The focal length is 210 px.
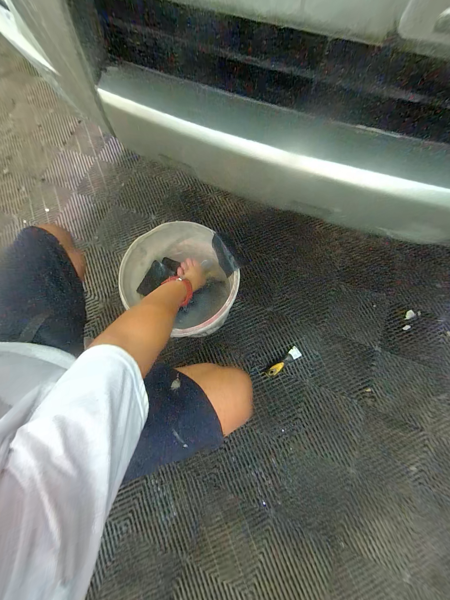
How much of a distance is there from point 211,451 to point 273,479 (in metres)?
0.21

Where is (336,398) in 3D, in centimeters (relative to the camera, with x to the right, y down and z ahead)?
(38.0, 33.5, 71.9)

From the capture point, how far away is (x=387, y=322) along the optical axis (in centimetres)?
77.9

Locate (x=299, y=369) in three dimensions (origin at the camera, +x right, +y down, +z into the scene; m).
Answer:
(0.265, 0.244, 0.747)

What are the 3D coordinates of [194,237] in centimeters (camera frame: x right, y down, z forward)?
(-8.8, -18.1, 60.9)

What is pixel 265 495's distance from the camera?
650 millimetres

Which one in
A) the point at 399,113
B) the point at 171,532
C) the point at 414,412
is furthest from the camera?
the point at 414,412

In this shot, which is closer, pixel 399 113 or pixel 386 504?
pixel 399 113

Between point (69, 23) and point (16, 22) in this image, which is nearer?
point (69, 23)

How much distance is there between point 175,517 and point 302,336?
27.10 inches

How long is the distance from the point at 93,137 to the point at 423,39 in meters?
1.29

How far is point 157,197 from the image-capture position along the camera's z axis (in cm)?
94.7

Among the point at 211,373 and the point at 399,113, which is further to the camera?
the point at 211,373

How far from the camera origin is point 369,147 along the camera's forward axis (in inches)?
12.46

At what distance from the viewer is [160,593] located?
0.60 metres

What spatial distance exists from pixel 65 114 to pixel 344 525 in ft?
6.63

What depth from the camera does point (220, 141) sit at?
300mm

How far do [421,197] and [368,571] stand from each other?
3.297ft

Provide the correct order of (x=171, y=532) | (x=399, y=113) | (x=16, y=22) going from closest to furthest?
(x=399, y=113) < (x=16, y=22) < (x=171, y=532)

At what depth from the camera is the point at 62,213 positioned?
0.94 meters

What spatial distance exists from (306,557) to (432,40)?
3.475 ft

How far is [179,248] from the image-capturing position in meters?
0.66

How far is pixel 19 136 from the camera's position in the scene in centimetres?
104.2
